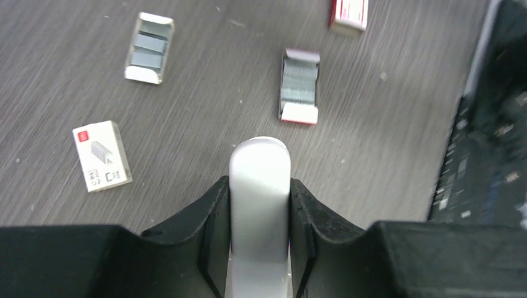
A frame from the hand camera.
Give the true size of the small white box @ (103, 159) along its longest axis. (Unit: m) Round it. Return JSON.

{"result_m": 0.06}

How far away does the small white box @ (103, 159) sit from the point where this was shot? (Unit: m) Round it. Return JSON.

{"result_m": 0.22}

